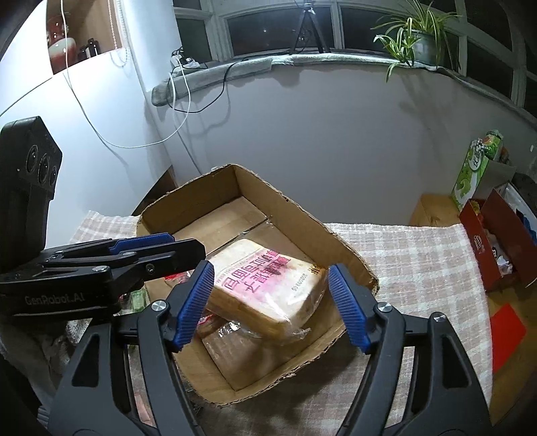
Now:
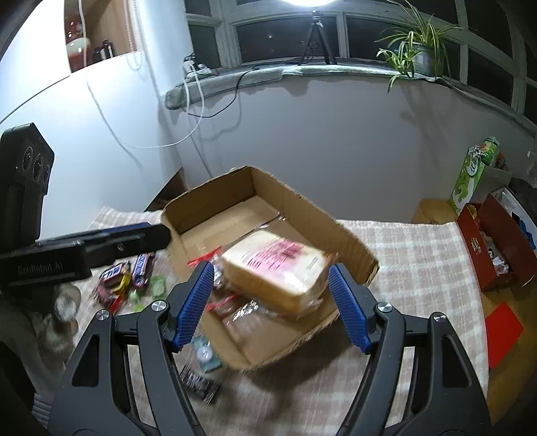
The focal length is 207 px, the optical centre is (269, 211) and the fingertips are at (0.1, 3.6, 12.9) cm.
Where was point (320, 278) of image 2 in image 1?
[308, 300]
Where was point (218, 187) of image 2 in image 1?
[199, 189]
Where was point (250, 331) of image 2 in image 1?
[233, 353]
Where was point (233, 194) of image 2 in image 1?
[216, 195]
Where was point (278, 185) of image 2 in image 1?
[263, 186]
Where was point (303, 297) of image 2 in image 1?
[287, 325]
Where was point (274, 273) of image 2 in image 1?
[253, 295]
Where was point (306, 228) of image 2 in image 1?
[296, 234]
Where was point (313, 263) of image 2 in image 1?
[301, 281]
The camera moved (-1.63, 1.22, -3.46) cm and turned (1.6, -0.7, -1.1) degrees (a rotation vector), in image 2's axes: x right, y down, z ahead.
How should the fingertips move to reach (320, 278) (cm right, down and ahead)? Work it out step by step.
Match in image 1: (308, 300)
Lens distortion: too large to triangulate
Depth by eye: about 18.6 cm
Right of the camera: about 4.8 cm
Down from the camera: about 6.3 cm
Offset = (right, down, depth) - fingertips = (4.8, 6.3, 18.6) - (0.1, 3.6, 12.9) = (4.7, 2.7, 5.7) cm
Is that point where the fingertips would close? no
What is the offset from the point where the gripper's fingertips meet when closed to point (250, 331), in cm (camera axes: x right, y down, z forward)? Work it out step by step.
Match in image 1: (233, 353)
Lens distortion: too large to triangulate
Depth by eye: about 19.2 cm
Right of the camera: about -2.0 cm
Down from the camera: about 12.6 cm
Offset = (right, down, depth) - fingertips = (-2.0, 12.6, 19.2) - (0.1, 3.6, 12.9) = (-2.1, 9.0, 6.3) cm
Is that point where the fingertips would close? no
